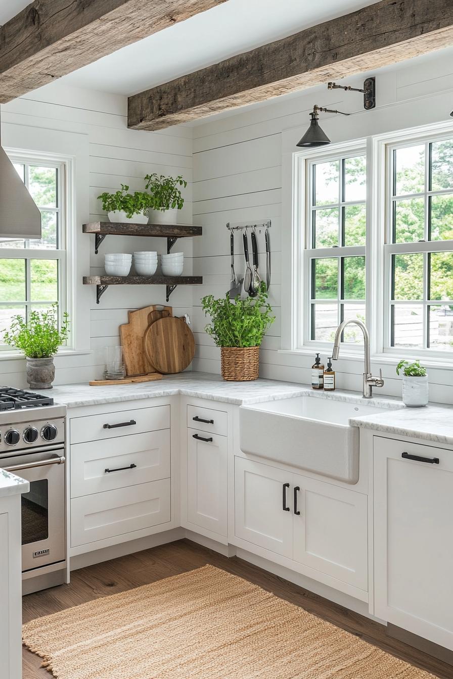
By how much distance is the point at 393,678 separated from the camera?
2.35 m

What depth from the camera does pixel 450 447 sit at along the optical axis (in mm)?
2346

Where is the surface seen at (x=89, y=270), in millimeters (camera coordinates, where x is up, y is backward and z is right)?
(437, -3998, -860)

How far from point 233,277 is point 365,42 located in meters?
1.86

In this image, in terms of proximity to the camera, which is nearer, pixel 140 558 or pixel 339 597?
pixel 339 597

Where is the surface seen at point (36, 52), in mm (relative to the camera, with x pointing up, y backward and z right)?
(1216, -2689, -803)

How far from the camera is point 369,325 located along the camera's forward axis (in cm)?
349

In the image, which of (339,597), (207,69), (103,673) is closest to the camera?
(103,673)

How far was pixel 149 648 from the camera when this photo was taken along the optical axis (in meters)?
2.59

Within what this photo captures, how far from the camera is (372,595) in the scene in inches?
105

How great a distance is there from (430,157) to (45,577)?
2.89 m

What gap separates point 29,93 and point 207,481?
2443 mm

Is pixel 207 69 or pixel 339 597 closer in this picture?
pixel 339 597

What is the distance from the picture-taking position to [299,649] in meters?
2.56

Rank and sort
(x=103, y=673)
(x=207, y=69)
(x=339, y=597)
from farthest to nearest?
(x=207, y=69) > (x=339, y=597) > (x=103, y=673)

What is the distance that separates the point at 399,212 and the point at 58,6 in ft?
6.36

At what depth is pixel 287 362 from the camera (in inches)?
155

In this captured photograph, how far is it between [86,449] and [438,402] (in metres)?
1.81

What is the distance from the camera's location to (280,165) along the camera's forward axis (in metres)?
3.91

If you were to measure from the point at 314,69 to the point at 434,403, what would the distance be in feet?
5.51

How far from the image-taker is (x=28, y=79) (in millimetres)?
3057

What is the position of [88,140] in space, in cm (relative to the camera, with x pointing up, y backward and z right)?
(124, -394, -85)

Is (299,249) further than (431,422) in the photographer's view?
Yes
